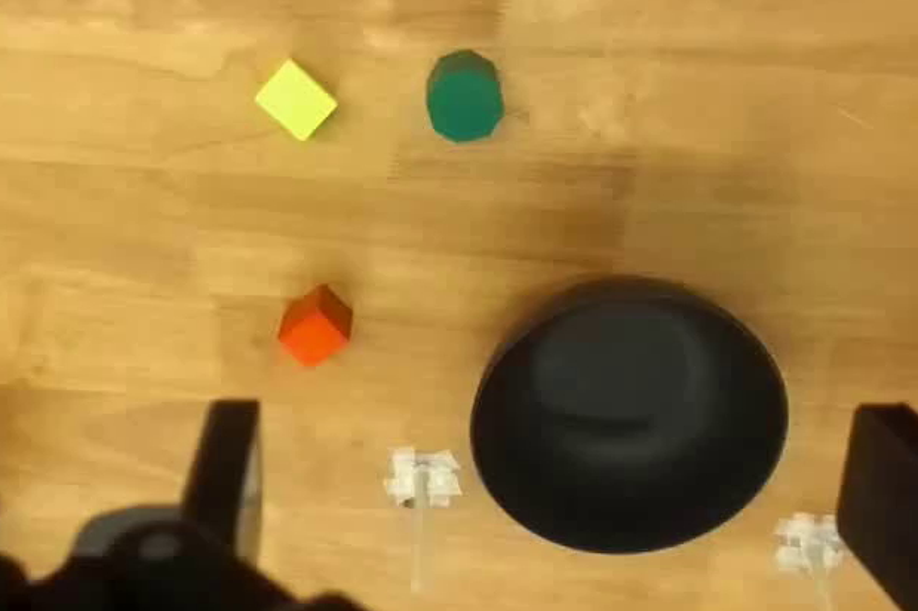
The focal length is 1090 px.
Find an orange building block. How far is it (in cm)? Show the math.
Pixel: (316, 324)
Endpoints: (289, 352), (340, 301)
Size in the image = sqrt((340 - 289)**2 + (352 - 301)**2) = 72 px
Actual size ~ 4.1 cm
Depth = focal length * actual size / size in the image = 1090 * 4.1 / 72 = 62.1 cm
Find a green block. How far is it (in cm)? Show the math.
Pixel: (461, 86)
Endpoints: (454, 52), (472, 140)
Size in the image = sqrt((472 - 454)**2 + (140 - 52)**2) = 90 px
Actual size ~ 4.8 cm
Depth = focal length * actual size / size in the image = 1090 * 4.8 / 90 = 58.1 cm
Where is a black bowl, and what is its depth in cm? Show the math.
Pixel: (632, 393)
Endpoints: (529, 322), (726, 519)
Size in the image = sqrt((726 - 529)**2 + (519 - 322)**2) = 279 px
Actual size ~ 15.9 cm
Depth = focal length * actual size / size in the image = 1090 * 15.9 / 279 = 62.1 cm
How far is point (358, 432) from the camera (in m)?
0.690
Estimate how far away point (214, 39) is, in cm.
58.2
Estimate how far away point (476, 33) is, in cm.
56.8
